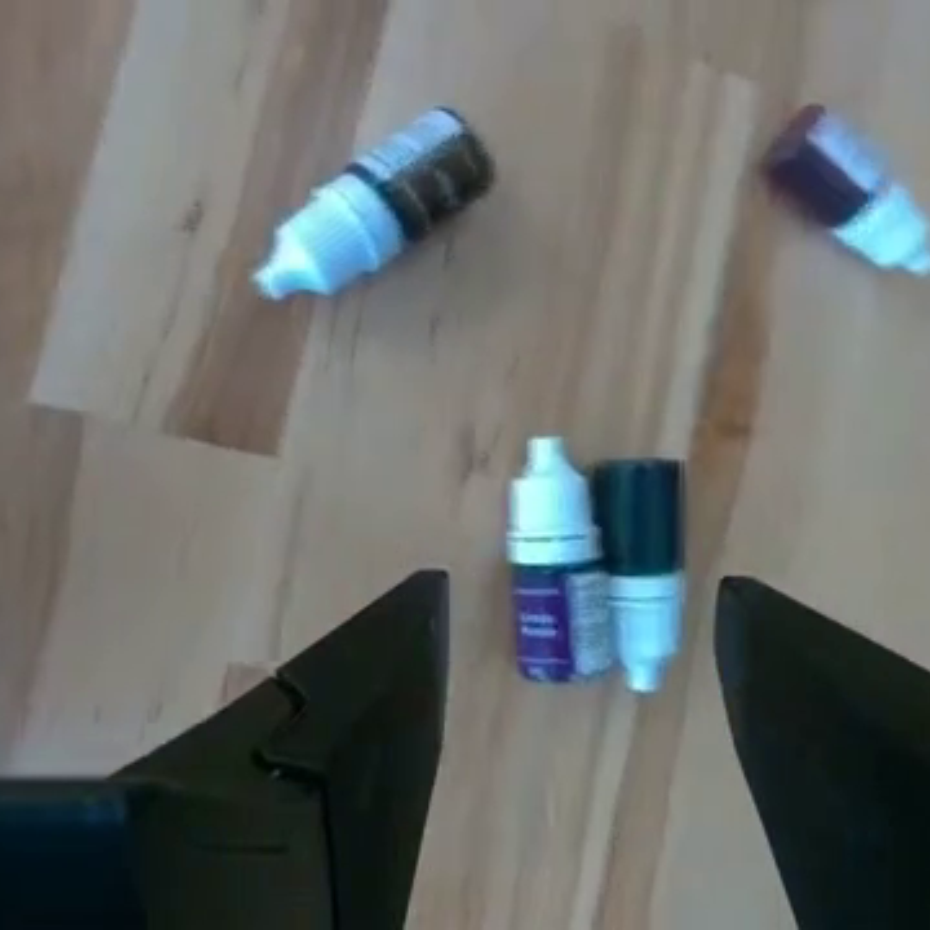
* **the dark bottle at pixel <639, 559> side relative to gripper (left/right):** Right.
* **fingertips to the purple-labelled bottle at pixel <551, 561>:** 0.054 m.
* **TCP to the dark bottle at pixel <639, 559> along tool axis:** 0.058 m.
